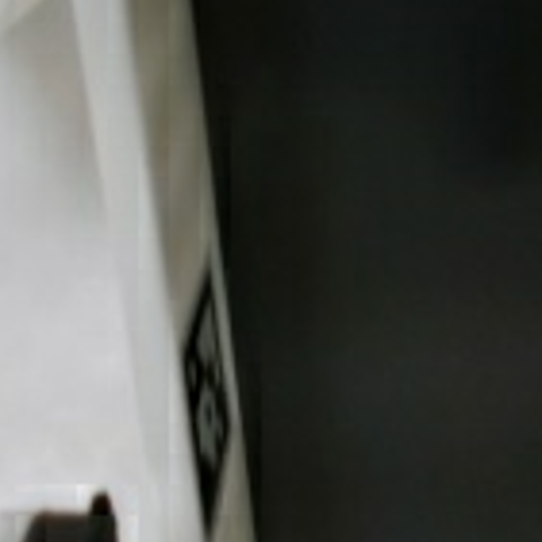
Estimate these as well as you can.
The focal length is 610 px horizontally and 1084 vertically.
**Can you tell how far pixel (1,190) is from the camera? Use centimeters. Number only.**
11.5

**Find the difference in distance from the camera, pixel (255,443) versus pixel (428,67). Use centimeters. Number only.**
2.2

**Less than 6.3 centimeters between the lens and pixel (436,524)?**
no

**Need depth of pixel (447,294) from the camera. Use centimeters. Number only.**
11.6

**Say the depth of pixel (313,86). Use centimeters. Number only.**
10.8

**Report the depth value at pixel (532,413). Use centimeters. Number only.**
12.1

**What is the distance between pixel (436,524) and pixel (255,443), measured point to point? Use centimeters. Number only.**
4.0

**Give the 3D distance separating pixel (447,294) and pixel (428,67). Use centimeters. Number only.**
2.6

